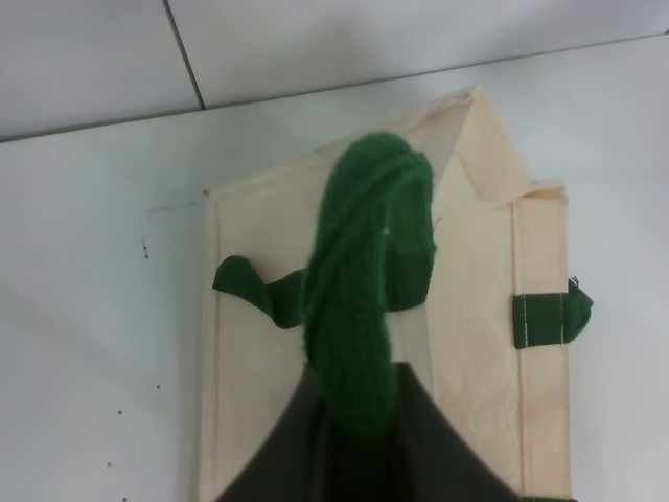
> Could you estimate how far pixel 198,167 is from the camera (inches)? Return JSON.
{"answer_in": 20.8}
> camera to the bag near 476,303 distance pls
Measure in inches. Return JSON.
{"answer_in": 17.7}
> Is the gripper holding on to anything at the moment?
A blurry dark green object sits at the gripper's position, but it isn't clear that anything is being held.
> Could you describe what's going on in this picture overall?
A cream fabric item with dark green bands, which looks like a cloth bag, lies on a pale, smooth surface. A blurry dark green shape rises from the bottom edge in front of it. Behind it is a light-coloured vertical surface with a dark seam.
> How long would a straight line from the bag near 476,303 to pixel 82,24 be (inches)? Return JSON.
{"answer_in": 13.5}
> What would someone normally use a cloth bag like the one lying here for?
Carrying things, such as shopping
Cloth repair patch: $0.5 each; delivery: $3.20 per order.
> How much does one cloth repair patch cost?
$0.5
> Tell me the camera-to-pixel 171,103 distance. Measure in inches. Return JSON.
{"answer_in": 21.6}
